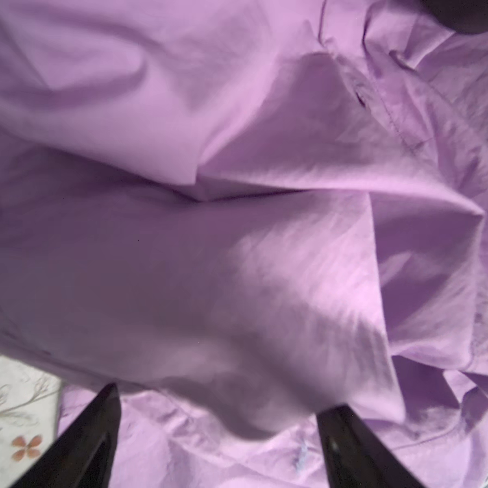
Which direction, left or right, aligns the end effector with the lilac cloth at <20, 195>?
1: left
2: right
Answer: 1
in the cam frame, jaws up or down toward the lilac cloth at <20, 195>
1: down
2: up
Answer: 2
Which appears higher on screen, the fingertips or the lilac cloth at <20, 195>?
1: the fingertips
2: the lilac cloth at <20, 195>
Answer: 2
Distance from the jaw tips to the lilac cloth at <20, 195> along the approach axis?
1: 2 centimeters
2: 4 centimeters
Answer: 2
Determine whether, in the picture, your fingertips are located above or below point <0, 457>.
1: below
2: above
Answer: 2
